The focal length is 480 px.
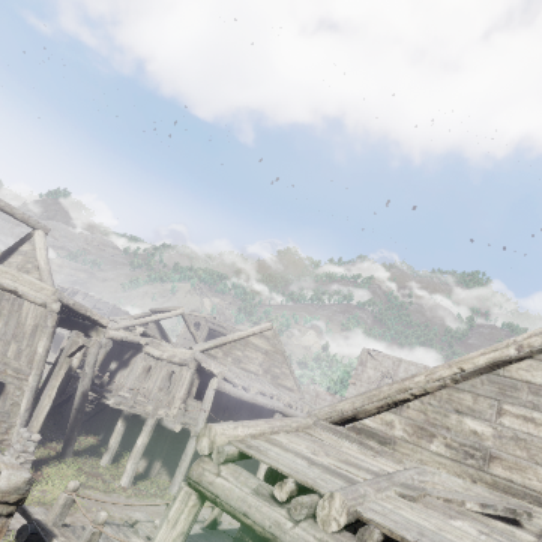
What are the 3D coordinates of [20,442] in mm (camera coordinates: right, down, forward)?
(-8038, 5600, 15146)

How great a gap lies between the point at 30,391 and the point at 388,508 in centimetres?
1572

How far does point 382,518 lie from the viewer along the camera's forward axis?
497 centimetres

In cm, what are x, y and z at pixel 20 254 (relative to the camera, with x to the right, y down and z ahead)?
(-1119, -56, 2192)

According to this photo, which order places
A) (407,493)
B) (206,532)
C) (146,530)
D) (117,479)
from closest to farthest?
1. (407,493)
2. (146,530)
3. (206,532)
4. (117,479)

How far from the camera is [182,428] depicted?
20645mm

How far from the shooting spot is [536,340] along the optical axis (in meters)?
6.78

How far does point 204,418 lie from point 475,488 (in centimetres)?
1559

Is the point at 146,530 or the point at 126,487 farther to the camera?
the point at 126,487

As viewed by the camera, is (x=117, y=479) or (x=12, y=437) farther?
(x=117, y=479)

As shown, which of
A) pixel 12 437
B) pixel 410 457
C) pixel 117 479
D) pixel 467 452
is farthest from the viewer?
pixel 117 479

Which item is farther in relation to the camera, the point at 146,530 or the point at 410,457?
the point at 146,530

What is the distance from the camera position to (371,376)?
3884cm

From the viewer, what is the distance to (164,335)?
3763cm

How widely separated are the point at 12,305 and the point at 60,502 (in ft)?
36.2

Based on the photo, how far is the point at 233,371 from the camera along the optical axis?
23779 mm

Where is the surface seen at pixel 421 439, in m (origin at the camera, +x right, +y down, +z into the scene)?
(2.39, 2.71, 7.34)

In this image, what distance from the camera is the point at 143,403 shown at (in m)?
23.0

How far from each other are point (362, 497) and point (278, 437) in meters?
2.16

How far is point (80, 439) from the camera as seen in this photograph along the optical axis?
2259 cm

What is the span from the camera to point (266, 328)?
26.1 metres

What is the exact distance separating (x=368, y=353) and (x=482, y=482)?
3398 centimetres

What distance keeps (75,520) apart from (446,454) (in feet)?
34.8
